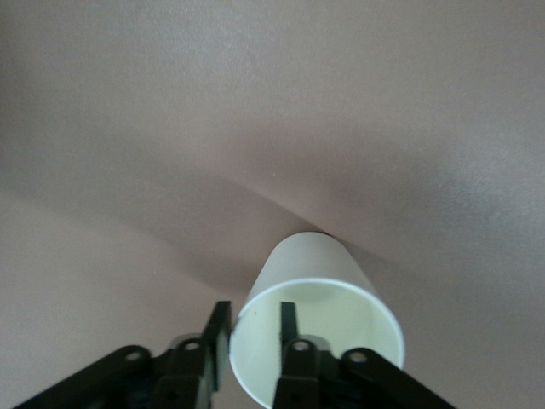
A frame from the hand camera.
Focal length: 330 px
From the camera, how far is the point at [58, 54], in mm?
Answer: about 195 mm
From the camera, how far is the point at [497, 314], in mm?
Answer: about 226 mm
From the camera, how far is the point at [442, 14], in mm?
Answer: about 176 mm
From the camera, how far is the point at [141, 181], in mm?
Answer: about 215 mm
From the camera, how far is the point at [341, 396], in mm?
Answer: about 106 mm
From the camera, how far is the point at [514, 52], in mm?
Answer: about 179 mm
